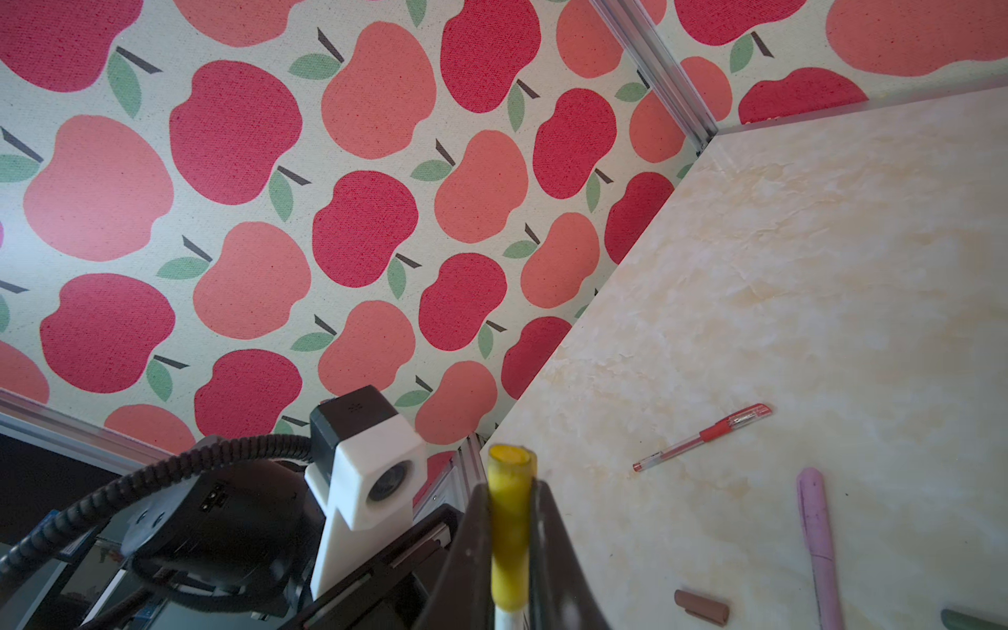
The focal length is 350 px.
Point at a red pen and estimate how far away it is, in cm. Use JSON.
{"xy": [740, 418], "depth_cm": 34.8}
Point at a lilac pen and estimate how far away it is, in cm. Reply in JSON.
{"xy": [814, 510], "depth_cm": 26.8}
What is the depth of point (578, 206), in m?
0.676
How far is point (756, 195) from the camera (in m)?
0.493
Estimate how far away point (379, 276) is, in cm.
60.6
